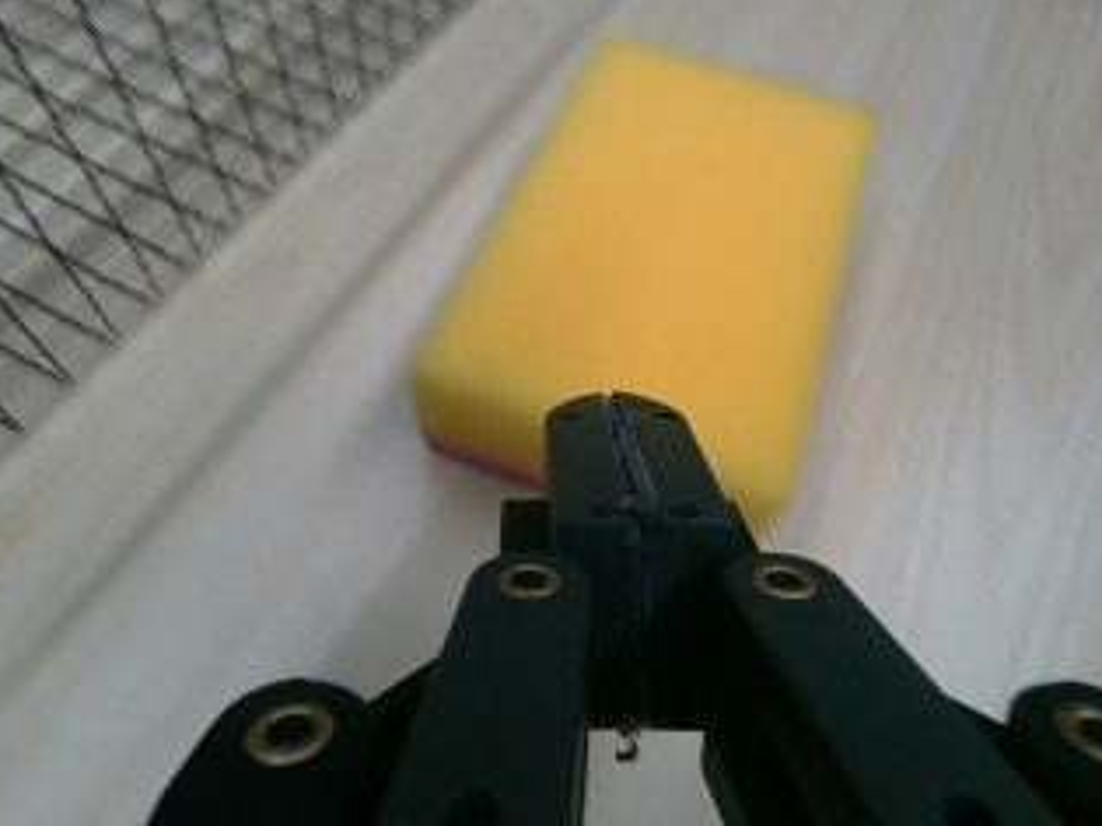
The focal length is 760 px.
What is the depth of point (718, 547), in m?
0.077
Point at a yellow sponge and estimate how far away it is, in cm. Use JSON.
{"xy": [648, 288], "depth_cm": 15.0}
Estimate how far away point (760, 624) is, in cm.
6.4
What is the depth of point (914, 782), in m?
0.048
